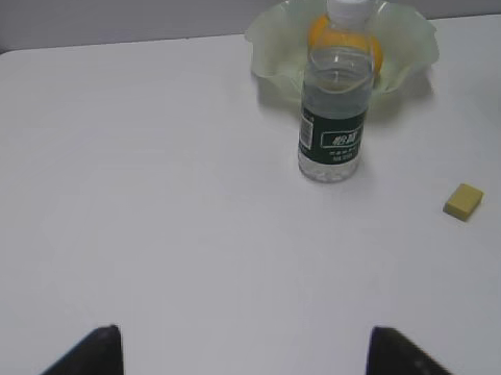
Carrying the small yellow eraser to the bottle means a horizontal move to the left in the frame.
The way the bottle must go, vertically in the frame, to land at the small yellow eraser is down.
